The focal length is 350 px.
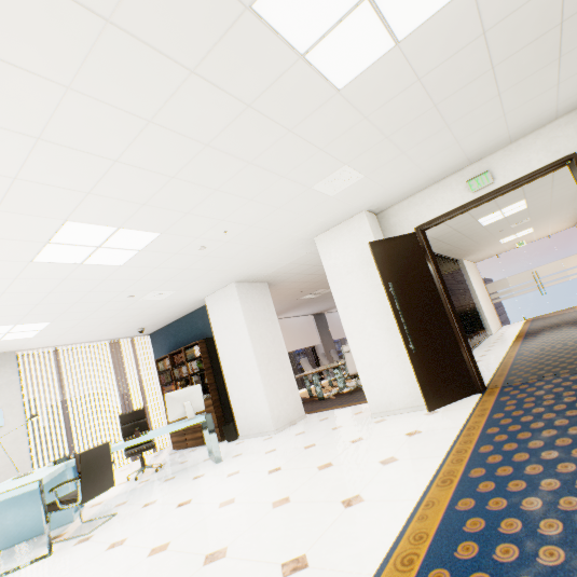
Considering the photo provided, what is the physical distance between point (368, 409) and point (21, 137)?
5.69m

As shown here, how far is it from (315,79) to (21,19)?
5.50ft

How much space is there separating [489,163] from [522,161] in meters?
0.38

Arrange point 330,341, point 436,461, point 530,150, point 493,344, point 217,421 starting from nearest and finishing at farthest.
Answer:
point 436,461
point 530,150
point 217,421
point 493,344
point 330,341

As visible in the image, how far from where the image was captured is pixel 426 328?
4756 mm

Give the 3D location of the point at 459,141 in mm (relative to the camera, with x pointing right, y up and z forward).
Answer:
(2018, 1718, 3993)

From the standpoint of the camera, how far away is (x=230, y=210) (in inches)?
159

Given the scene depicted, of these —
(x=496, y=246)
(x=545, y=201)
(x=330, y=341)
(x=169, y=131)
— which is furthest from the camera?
(x=330, y=341)

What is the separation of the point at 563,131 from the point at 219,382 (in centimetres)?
721

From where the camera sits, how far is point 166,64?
2.08 metres

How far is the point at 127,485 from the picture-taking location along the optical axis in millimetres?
5862

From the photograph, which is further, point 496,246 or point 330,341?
point 330,341

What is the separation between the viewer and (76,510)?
5.10 m

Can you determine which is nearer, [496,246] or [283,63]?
[283,63]

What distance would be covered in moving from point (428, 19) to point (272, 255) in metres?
4.13

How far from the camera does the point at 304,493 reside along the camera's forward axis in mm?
3087

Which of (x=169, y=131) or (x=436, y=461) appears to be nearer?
(x=169, y=131)

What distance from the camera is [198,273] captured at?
19.2 feet

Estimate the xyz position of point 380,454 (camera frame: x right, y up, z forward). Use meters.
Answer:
(0.94, -1.70, 3.47)

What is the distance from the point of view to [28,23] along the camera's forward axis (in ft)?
5.55

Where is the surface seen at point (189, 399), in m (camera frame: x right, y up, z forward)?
(-1.63, -1.84, 5.75)

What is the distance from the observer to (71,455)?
16.9 ft

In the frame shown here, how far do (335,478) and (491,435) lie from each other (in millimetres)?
1465
